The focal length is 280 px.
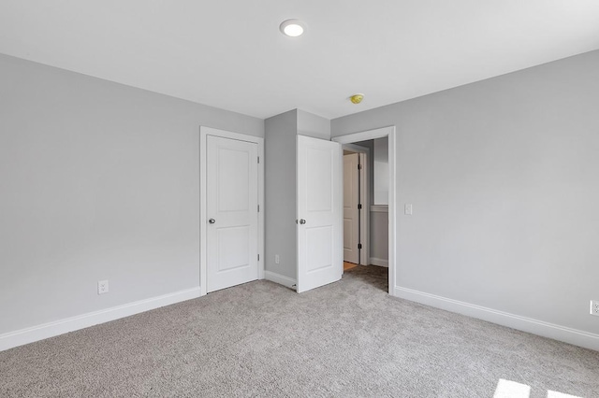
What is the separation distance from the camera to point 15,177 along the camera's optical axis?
2217 millimetres

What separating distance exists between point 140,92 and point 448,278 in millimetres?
3782

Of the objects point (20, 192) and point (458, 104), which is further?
point (458, 104)

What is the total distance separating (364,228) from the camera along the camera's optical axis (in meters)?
4.85

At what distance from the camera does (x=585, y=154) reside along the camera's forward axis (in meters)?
2.19

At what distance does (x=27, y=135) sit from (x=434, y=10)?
3.19m

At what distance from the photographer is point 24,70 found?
2.26 metres

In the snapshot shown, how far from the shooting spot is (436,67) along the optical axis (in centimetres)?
244

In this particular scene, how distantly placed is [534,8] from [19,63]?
3754mm

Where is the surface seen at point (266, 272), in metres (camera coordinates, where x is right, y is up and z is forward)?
(-0.48, -1.06, 3.99)

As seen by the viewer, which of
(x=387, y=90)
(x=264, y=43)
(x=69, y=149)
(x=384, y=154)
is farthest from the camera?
(x=384, y=154)

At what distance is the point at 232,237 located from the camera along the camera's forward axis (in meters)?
3.67

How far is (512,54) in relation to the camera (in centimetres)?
222

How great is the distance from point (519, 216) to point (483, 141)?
768mm

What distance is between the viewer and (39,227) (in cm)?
231

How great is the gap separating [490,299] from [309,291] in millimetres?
1916

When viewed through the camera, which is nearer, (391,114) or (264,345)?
(264,345)

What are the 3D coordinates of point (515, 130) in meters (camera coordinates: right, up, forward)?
(1.96, 0.63, 2.50)

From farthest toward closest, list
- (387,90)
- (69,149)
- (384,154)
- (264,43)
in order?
(384,154)
(387,90)
(69,149)
(264,43)

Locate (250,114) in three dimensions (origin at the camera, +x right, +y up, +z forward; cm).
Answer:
(-67, 116, 378)

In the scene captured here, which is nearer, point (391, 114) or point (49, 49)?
point (49, 49)

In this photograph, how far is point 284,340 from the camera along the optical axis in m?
2.28

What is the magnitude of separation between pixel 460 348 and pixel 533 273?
3.19 ft
